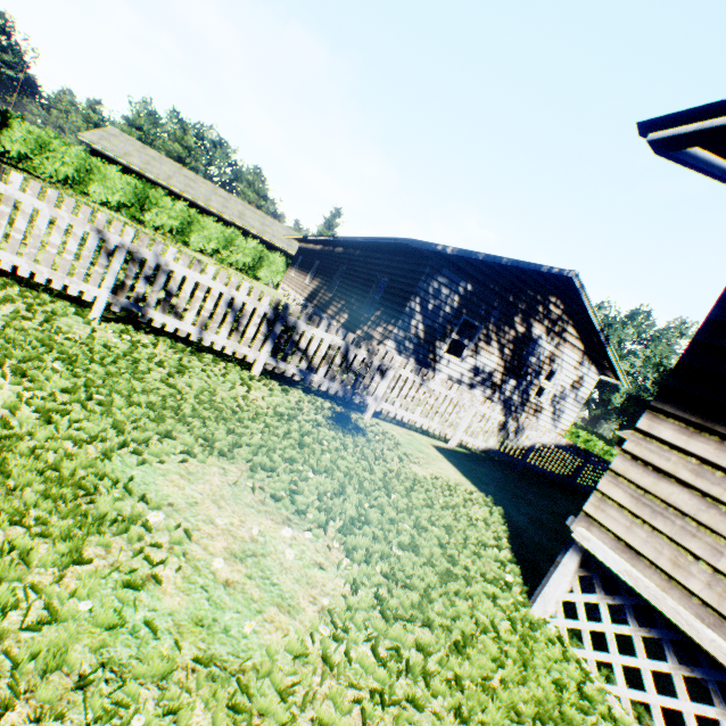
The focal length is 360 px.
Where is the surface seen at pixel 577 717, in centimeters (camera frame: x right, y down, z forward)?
(155, 255, 262)

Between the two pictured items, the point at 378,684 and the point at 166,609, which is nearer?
the point at 166,609

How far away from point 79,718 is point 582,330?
16.8 meters

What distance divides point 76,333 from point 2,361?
1467 mm

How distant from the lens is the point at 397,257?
1334 cm

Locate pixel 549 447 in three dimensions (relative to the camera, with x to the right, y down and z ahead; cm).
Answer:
(513, 233, 1002)

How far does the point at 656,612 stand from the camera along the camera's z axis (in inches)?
117

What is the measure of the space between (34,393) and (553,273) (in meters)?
14.5

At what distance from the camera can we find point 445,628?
277 cm

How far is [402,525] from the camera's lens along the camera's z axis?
4.06 metres

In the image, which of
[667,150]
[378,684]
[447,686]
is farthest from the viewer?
[667,150]

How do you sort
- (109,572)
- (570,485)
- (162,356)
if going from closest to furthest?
1. (109,572)
2. (162,356)
3. (570,485)

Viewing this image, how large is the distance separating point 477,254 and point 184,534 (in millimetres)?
10816

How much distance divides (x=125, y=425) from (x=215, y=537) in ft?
4.35

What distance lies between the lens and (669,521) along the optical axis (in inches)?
120

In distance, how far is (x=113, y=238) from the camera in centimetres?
515

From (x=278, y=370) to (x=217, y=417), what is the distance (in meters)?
2.42

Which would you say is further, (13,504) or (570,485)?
(570,485)

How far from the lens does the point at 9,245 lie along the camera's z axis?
15.8ft

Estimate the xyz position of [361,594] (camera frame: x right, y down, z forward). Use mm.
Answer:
(-11, 1723, 2711)

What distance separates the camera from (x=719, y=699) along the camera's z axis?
8.40 feet

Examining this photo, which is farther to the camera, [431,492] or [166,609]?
[431,492]

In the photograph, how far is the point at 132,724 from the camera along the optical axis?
1.48m
